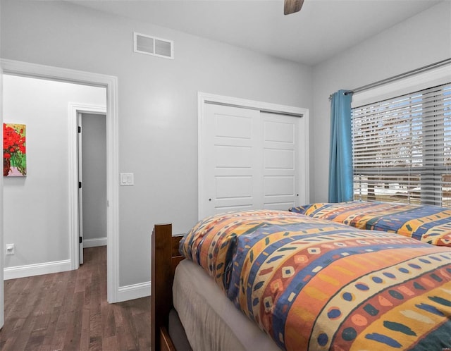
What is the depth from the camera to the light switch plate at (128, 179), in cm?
252.5
